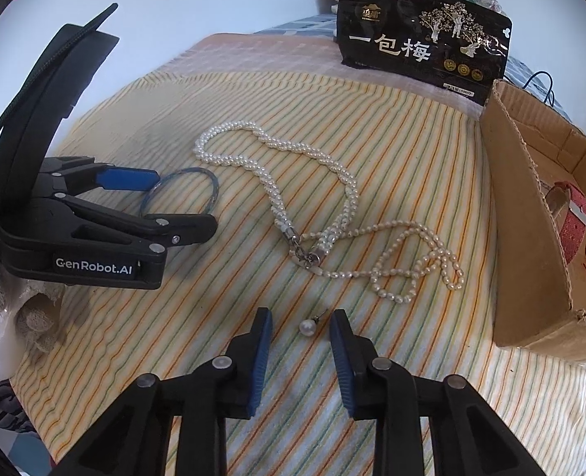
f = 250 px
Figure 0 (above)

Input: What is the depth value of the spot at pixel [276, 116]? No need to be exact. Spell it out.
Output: Nine inches
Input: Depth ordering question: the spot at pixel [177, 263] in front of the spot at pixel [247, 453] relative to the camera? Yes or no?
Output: No
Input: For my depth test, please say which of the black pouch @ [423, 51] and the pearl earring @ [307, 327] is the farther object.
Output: The black pouch
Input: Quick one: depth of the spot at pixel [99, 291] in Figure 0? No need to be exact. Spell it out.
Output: Six inches
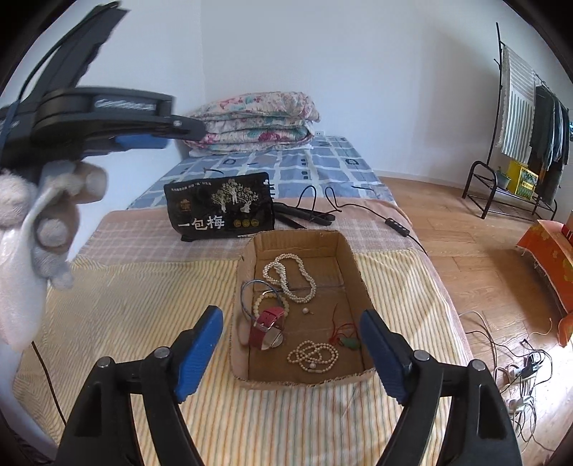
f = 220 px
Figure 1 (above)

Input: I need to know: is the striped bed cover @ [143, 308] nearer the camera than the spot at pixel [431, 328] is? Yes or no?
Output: No
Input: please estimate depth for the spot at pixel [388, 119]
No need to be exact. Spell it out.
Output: Fifty-two inches
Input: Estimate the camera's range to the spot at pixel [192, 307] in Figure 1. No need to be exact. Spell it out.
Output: Fourteen inches
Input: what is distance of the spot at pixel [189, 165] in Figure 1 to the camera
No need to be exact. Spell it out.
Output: Forty inches
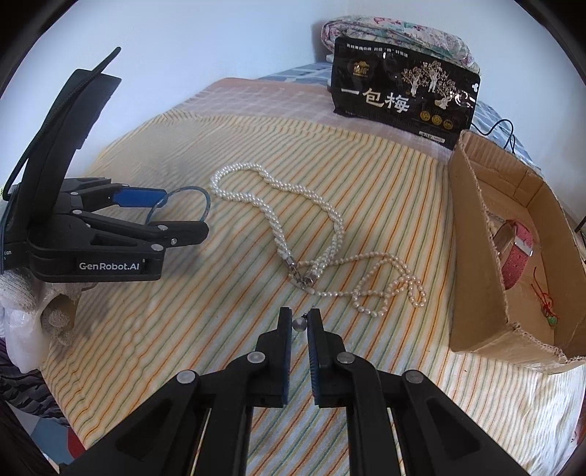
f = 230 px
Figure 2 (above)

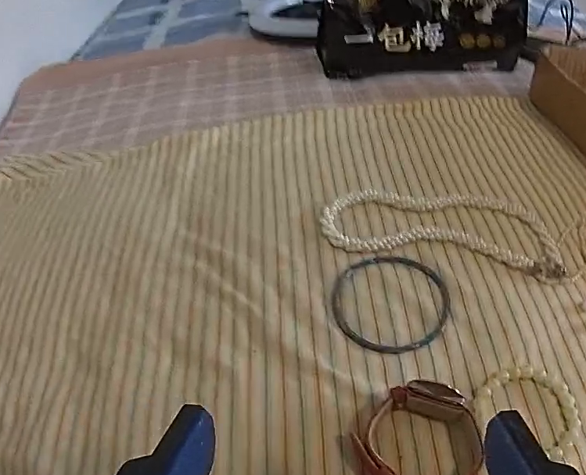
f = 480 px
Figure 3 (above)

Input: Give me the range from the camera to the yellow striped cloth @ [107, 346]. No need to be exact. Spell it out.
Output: Eleven inches
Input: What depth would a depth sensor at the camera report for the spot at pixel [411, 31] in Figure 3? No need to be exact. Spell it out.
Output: Nineteen inches
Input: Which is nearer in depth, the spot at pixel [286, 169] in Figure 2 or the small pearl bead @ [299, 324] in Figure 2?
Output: The small pearl bead @ [299, 324] in Figure 2
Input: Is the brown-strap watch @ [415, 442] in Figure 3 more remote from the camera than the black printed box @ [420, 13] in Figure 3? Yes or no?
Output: No
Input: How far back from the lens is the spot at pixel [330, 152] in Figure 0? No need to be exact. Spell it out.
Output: Seven inches
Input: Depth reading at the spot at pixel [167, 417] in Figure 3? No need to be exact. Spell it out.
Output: Nine inches
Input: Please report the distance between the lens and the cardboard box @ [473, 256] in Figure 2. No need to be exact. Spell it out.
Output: Five inches
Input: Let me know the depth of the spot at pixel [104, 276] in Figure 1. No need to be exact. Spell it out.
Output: Fifteen inches
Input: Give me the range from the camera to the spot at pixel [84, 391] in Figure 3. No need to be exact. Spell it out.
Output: Ten inches
